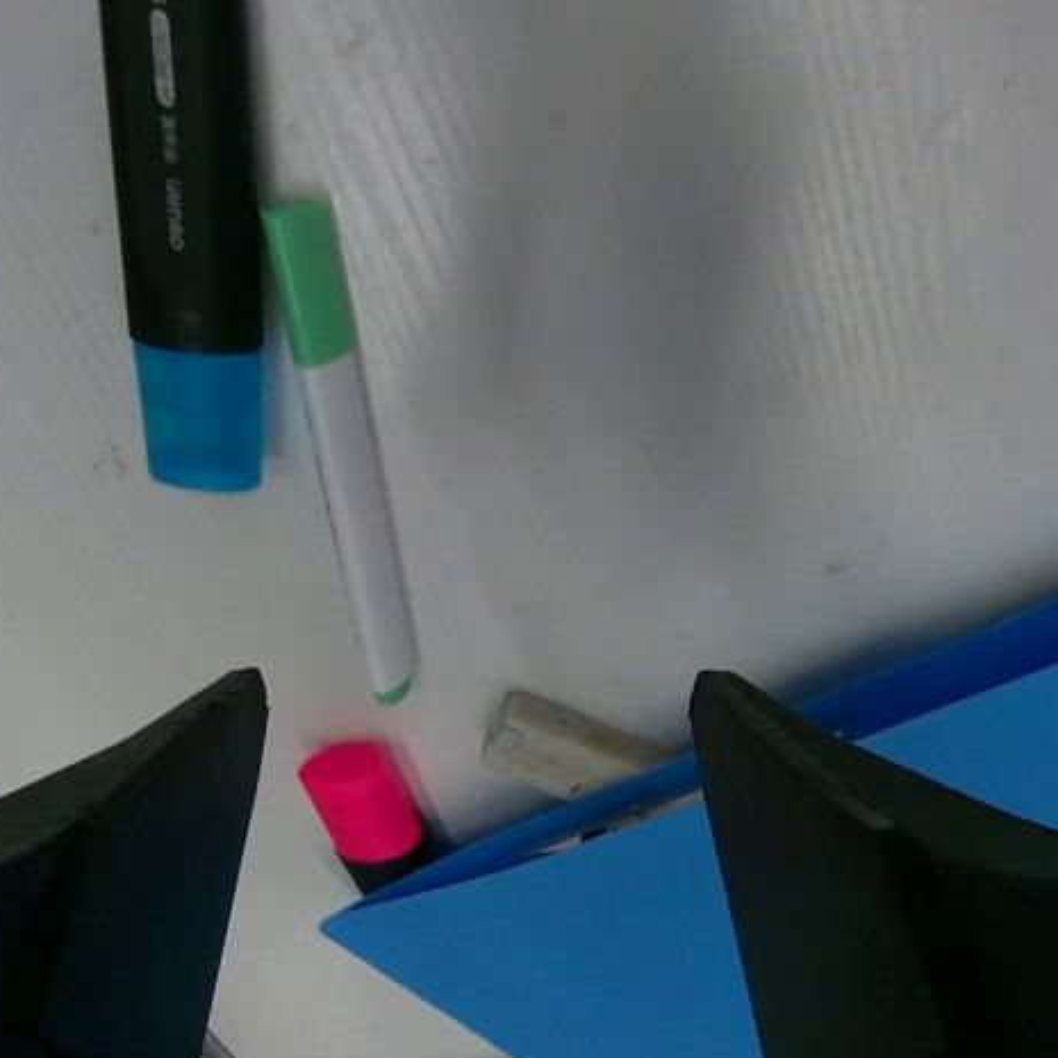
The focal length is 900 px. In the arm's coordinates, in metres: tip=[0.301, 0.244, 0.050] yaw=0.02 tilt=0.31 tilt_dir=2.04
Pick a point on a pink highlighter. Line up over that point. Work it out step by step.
Pink highlighter: pixel (351, 779)
Going straight down, the gripper lands at: (514, 507)
Error right in the image ≈ -0.042 m
Error up in the image ≈ -0.080 m
Image right, in the arm's axes = (cos(yaw), sin(yaw)) = (cos(0.02), sin(0.02)) = (1.000, 0.020)
Image up, in the arm's axes = (-sin(yaw), cos(yaw)) = (-0.020, 1.000)
Move = error right × image right + error up × image up = -0.042 × (1.000, 0.020) + (-0.080) × (-0.020, 1.000) = (-0.040, -0.081) m
Goal = tip + move = (0.301, 0.244) + (-0.040, -0.081) = (0.261, 0.163) m
Distance to move = √((-0.040)² + (-0.081)²) = 0.090 m
Lined up already (within 0.02 m)? 0.090 ≥ 0.02, so no
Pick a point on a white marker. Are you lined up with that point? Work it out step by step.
White marker: pixel (296, 226)
Going straight down, the gripper lands at: (514, 507)
Error right in the image ≈ -0.040 m
Error up in the image ≈ 0.062 m
Image right, in the arm's axes = (cos(yaw), sin(yaw)) = (cos(0.02), sin(0.02)) = (1.000, 0.020)
Image up, in the arm's axes = (-sin(yaw), cos(yaw)) = (-0.020, 1.000)
Move = error right × image right + error up × image up = -0.040 × (1.000, 0.020) + 0.062 × (-0.020, 1.000) = (-0.041, 0.061) m
Goal = tip + move = (0.301, 0.244) + (-0.041, 0.061) = (0.260, 0.305) m
Distance to move = √((-0.041)² + 0.061²) = 0.073 m
Lined up (within 0.02 m)? 0.073 ≥ 0.02, so no
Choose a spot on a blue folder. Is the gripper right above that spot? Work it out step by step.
Blue folder: pixel (590, 956)
Going straight down, the gripper lands at: (514, 507)
Error right in the image ≈ 0.025 m
Error up in the image ≈ -0.138 m
Image right, in the arm's axes = (cos(yaw), sin(yaw)) = (cos(0.02), sin(0.02)) = (1.000, 0.020)
Image up, in the arm's axes = (-sin(yaw), cos(yaw)) = (-0.020, 1.000)
Move = error right × image right + error up × image up = 0.025 × (1.000, 0.020) + (-0.138) × (-0.020, 1.000) = (0.028, -0.138) m
Goal = tip + move = (0.301, 0.244) + (0.028, -0.138) = (0.329, 0.106) m
Distance to move = √(0.028² + (-0.138)²) = 0.141 m
Lined up (within 0.02 m)? 0.141 ≥ 0.02, so no
